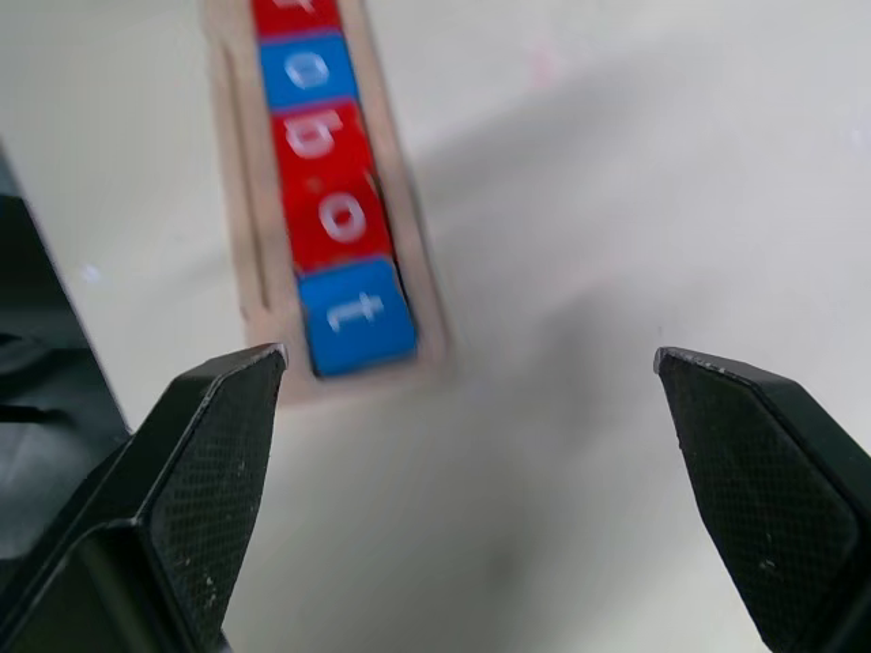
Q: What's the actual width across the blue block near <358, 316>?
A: 3.1 cm
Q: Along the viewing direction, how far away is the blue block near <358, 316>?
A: 16.6 cm
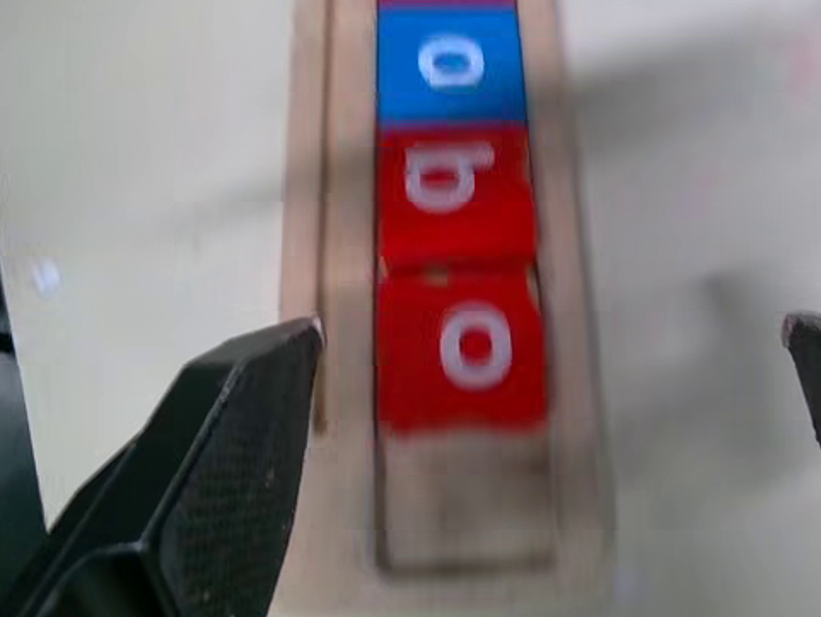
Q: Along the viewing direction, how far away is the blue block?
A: 14.0 cm
